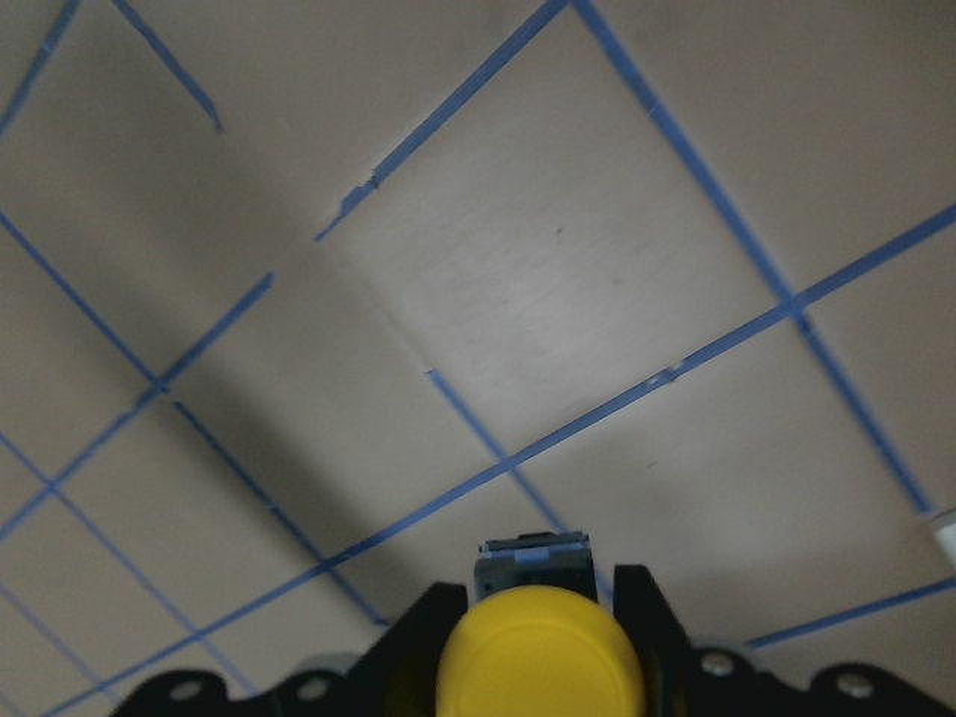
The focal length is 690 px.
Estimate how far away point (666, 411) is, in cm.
51.2
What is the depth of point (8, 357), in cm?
68.3
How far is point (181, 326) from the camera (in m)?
0.603
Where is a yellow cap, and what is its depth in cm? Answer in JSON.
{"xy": [535, 650], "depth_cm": 12.8}
